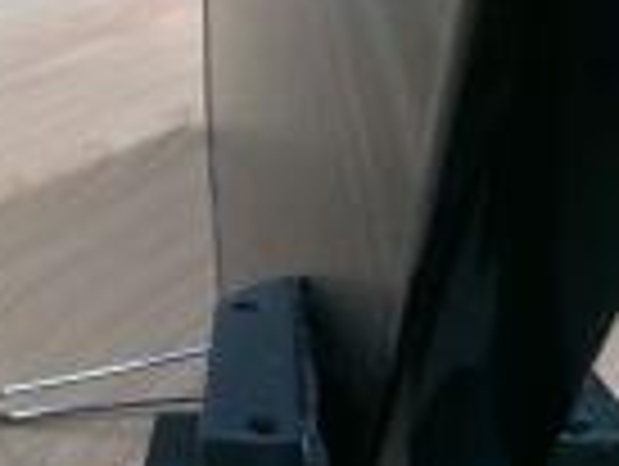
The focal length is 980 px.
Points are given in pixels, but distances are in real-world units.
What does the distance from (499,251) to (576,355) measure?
0.036ft

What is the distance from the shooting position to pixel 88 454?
28.6cm

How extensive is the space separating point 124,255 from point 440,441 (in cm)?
28.8

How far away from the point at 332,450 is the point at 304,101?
48 millimetres

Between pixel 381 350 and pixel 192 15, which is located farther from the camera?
pixel 192 15

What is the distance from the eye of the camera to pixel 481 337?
66mm

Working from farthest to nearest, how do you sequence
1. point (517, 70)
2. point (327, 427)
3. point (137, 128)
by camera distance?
point (137, 128) > point (327, 427) > point (517, 70)

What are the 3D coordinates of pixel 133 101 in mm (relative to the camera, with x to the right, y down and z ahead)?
(-73, -53, 409)

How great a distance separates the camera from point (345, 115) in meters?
0.087

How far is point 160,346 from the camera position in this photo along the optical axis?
326mm

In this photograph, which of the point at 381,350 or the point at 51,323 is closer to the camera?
the point at 381,350

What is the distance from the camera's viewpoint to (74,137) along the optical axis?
381 mm

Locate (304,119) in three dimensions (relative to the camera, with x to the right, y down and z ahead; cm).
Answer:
(-0.1, -1.3, 12.2)

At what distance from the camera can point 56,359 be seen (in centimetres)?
30.6

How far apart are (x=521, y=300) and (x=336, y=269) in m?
0.031

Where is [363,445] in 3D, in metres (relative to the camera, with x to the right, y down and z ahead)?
(0.004, 0.017, 0.076)

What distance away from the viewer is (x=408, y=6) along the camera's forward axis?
0.212 feet

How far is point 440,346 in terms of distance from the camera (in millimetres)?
66

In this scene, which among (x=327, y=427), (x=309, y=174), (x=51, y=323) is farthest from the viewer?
(x=51, y=323)

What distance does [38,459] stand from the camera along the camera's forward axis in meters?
0.279

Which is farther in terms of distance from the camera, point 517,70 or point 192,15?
point 192,15

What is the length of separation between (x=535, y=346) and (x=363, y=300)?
0.017 meters
